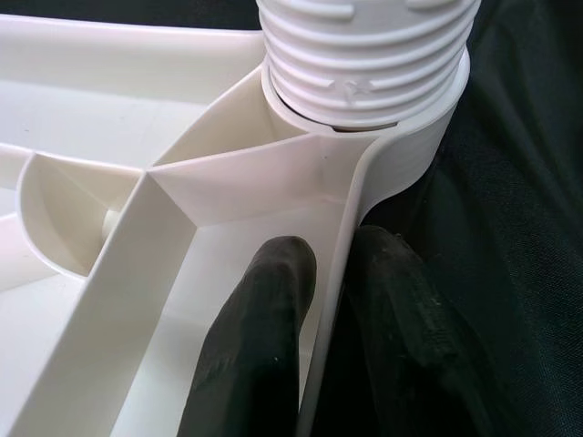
Query: How far is the spot at pixel <433, 235> from me, looking through this camera?
(A) 128 mm (B) 65 mm
Result: A
Query: How far does the spot at pixel <433, 235> sit from the spot at pixel <566, 114>?
(A) 73 mm (B) 42 mm
Result: A
Query: In three-dimensional space, how far apart are the spot at pixel <96, 317> and the spot at pixel <510, 238>?
(A) 131 mm (B) 64 mm (C) 549 mm (D) 268 mm
Result: A
Query: Tell me how far into the scene the spot at pixel <246, 240> sits, measured from the camera.
(A) 214 mm (B) 521 mm (C) 334 mm (D) 137 mm
Result: D
Query: If I'm looking through this camera, how far away is the spot at pixel <311, 147>?
(A) 104 mm (B) 166 mm
Result: A
